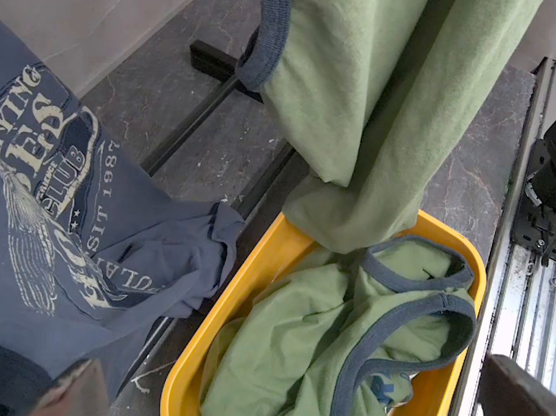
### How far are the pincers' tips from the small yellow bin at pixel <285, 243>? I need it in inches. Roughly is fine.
Roughly 17 inches

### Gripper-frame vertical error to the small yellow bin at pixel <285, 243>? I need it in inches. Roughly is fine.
Down by 9 inches

